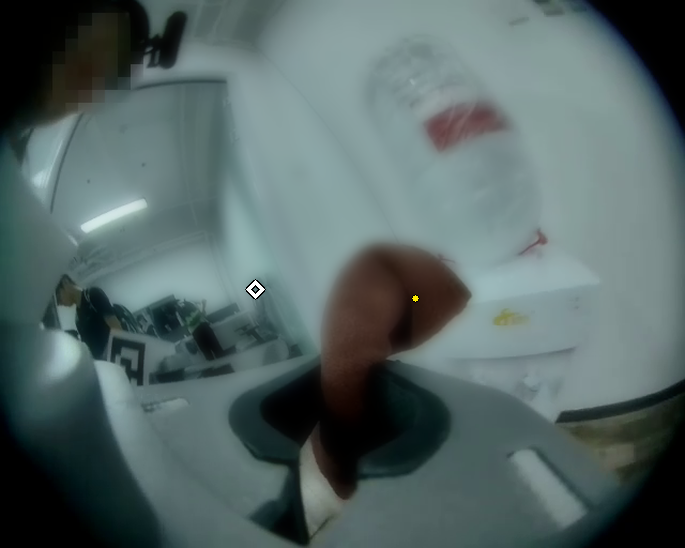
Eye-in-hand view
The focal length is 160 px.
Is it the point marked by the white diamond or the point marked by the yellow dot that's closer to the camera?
the point marked by the yellow dot
